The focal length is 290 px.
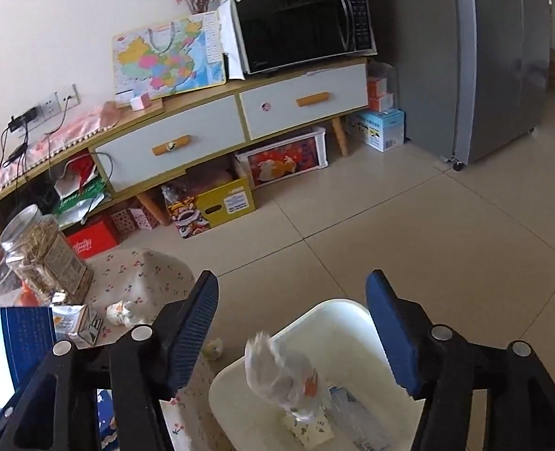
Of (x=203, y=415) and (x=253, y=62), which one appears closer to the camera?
(x=203, y=415)

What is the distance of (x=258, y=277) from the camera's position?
77.2 cm

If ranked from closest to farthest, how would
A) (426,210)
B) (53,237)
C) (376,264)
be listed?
(53,237), (376,264), (426,210)

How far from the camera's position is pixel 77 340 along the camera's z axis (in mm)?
283

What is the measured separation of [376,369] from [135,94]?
1.068 meters

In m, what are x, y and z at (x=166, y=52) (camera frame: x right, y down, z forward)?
(-0.404, -0.598, 0.841)

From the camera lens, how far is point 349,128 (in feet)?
4.146

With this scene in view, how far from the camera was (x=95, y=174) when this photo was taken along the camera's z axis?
81.5cm

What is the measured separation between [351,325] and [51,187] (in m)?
1.113

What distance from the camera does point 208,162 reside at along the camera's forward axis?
111.4 cm

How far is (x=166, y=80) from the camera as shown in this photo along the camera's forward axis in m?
0.877

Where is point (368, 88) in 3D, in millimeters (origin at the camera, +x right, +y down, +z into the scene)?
(358, -539, 1024)

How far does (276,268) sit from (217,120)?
0.483 meters

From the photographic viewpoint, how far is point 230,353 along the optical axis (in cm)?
61.1

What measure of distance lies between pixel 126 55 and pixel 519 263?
56.21 inches

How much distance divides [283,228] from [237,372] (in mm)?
608

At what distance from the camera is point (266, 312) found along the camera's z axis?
2.245 ft

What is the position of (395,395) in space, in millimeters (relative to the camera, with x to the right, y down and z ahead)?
(176, 267, 368)

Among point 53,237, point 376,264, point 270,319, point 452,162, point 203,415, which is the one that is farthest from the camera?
point 452,162

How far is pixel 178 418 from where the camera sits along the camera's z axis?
23.3 centimetres

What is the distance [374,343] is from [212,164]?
0.942 meters

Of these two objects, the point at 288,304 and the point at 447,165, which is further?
the point at 447,165
